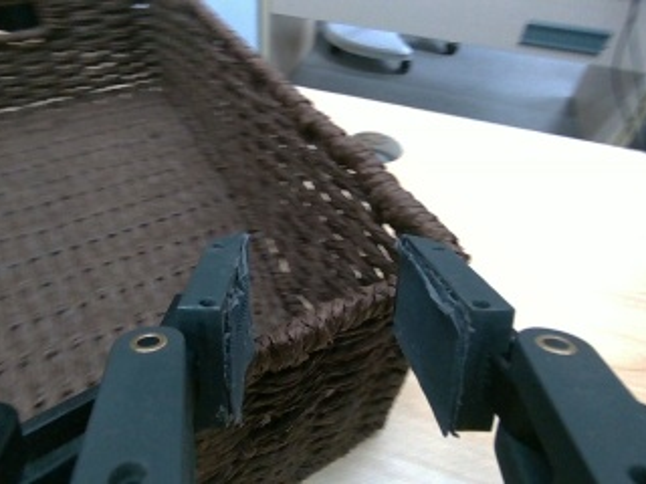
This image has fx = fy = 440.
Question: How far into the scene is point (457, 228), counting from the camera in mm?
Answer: 320 millimetres

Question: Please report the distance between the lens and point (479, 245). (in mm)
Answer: 310 millimetres

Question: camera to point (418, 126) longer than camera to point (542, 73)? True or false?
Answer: false

